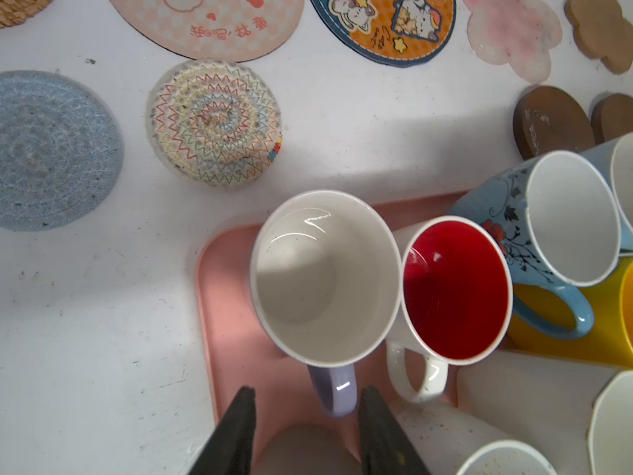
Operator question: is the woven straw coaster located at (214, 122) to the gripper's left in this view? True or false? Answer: true
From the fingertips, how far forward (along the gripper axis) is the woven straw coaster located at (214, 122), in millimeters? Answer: About 193 millimeters along the axis.
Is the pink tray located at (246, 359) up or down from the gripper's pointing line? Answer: Move the gripper down.
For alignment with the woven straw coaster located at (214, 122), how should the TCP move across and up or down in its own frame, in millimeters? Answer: Move 74 millimeters left and 50 millimeters up.
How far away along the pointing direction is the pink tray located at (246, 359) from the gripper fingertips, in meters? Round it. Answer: I'd say 0.09 meters.
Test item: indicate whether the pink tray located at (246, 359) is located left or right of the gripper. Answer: I'm going with left.
